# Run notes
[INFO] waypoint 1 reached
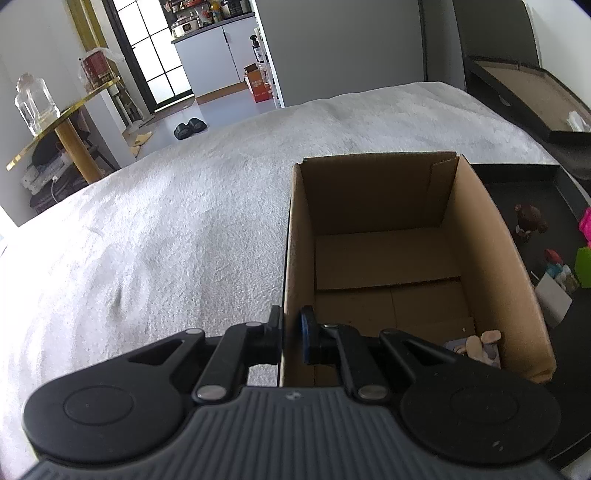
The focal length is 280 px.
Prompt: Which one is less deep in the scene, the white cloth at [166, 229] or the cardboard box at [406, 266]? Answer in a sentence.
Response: The cardboard box is nearer the lens.

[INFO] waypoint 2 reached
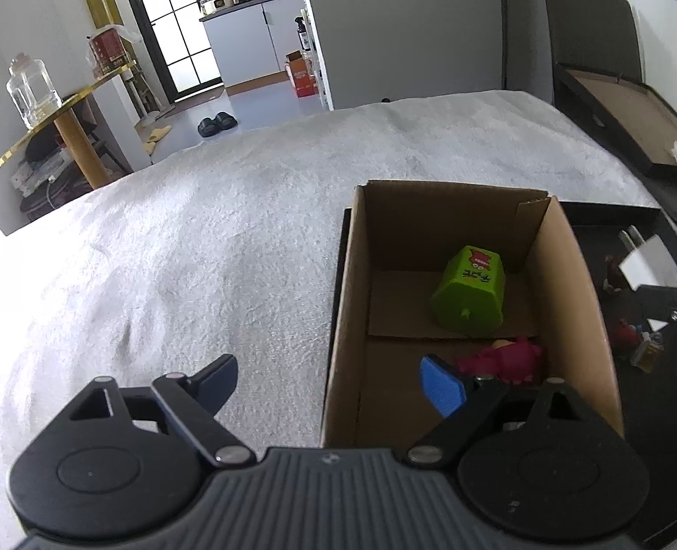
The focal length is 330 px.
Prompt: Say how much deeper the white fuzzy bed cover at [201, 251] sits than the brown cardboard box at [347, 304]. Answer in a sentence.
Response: The white fuzzy bed cover at [201, 251] is 208 mm farther back.

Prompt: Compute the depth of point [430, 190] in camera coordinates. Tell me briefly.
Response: Looks like 225 mm.

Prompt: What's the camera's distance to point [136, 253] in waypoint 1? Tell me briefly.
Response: 370 mm, roughly.

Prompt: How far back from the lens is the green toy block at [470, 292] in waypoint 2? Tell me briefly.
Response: About 213 mm from the camera.

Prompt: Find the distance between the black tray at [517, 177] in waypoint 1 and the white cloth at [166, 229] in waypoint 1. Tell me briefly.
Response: Looks like 520 mm.

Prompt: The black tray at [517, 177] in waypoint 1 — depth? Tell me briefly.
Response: 275 mm or so.

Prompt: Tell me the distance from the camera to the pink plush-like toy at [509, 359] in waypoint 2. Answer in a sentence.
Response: The camera is 198 mm from the pink plush-like toy at [509, 359] in waypoint 2.

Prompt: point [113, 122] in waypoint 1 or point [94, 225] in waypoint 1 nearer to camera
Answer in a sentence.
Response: Point [94, 225] in waypoint 1 sits closer.

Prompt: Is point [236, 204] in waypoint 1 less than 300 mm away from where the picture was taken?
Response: No

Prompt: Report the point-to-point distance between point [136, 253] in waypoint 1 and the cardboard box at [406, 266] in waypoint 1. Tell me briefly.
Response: Close to 366 mm.

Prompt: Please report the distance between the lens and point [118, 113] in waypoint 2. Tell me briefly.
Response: Looks like 1323 mm.

